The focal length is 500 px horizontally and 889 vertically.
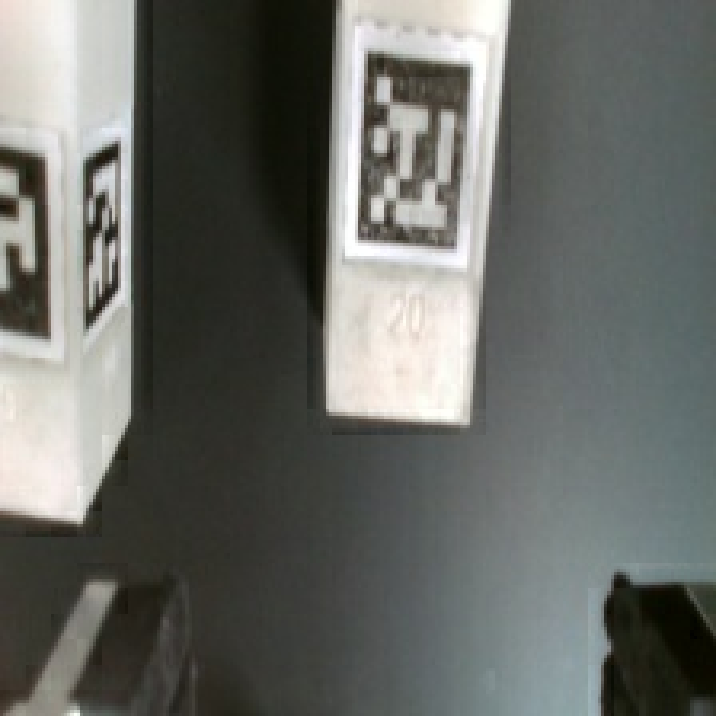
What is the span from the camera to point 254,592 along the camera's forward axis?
5.71 inches

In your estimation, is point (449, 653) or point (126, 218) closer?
point (126, 218)

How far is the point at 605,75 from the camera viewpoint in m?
0.128

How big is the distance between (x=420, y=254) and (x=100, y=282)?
0.219ft

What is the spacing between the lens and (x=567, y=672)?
0.162 metres

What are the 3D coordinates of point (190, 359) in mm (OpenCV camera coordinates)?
(-45, 1, 130)

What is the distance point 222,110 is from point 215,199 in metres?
0.012

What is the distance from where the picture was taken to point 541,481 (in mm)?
148

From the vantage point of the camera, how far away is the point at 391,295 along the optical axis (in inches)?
4.00

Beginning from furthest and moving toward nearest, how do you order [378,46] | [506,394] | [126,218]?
[506,394], [126,218], [378,46]

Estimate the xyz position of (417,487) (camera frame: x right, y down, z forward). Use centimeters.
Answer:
(1.5, 2.2, 14.4)

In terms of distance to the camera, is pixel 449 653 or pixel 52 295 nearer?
pixel 52 295

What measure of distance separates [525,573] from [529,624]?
0.035ft

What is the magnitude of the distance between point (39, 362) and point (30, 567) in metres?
0.059

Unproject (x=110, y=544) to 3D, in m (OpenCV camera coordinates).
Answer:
(-0.069, 0.029, 0.138)

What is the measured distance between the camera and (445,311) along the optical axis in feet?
0.338

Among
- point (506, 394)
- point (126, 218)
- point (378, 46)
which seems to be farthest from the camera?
point (506, 394)

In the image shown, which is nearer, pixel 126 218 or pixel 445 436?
pixel 126 218

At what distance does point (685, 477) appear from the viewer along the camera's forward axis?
0.153m

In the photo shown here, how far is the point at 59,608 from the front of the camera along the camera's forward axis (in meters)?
0.140

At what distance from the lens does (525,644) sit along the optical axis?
0.158 metres

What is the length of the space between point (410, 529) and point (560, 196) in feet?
0.216

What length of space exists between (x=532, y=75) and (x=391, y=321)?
0.182ft
